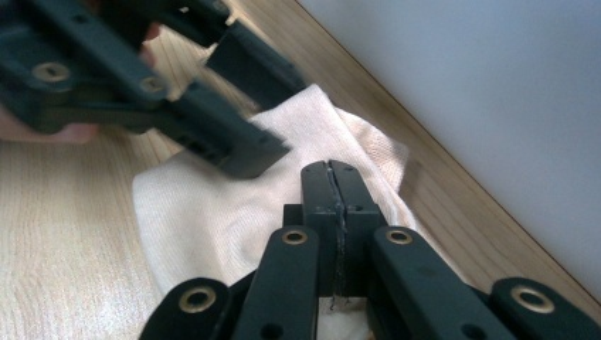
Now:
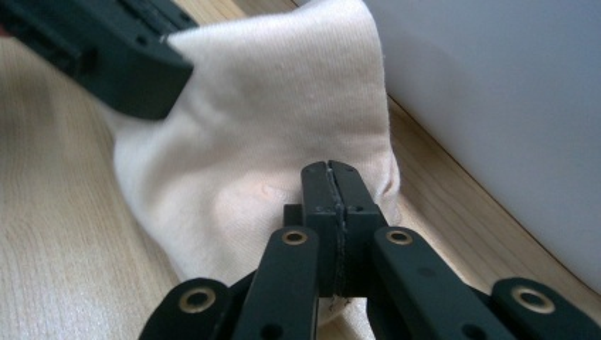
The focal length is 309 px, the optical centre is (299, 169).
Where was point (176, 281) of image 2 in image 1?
out of view
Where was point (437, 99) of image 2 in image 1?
[490, 148]
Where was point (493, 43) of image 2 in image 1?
[578, 100]
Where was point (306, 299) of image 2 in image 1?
on the gripper
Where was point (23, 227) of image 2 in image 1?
[33, 282]
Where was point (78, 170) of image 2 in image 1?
[92, 217]
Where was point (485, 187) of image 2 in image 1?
[547, 250]
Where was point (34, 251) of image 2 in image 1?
[43, 312]
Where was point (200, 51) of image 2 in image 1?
moved
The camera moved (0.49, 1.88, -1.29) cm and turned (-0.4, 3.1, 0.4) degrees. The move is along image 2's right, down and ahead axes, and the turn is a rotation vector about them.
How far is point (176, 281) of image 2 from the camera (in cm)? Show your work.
Same point in image 1: out of view, so can't triangulate
Depth by eye ≈ 10.7 cm
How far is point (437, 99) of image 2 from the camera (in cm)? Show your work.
Same point in image 1: (490, 148)
Lens distortion: small
Without the rotation = (490, 148) rotated by (0.4, -3.1, -0.4) degrees = (468, 145)
Parallax in y = 145 - 99 = 46 px
Pixels from centre = 145 - 169 = -24 px
Depth = (focal length · move down - pixels from centre · move ahead) / parallax = (309 · 1.88 - (-24) · (-1.29)) / 46 = (580.92 - 30.96) / 46 = 549.96 / 46 = 12.0 cm
